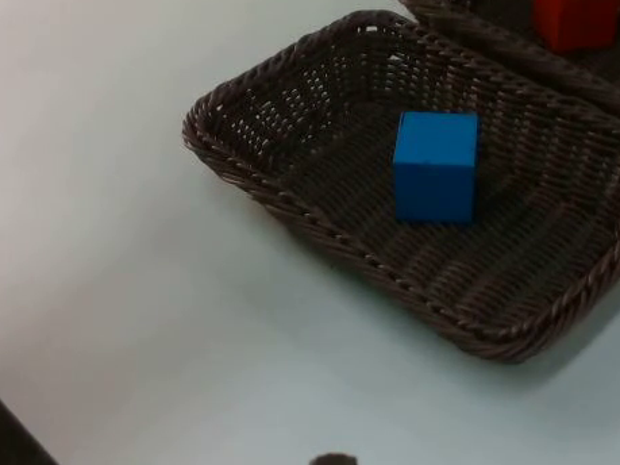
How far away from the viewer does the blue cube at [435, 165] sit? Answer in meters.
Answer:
0.499 m or so.
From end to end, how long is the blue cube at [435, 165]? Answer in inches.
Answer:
It measures roughly 2.7 in.
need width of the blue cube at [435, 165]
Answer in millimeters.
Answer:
Maybe 49 mm.
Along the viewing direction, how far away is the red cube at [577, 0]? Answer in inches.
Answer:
Its depth is about 23.8 in.
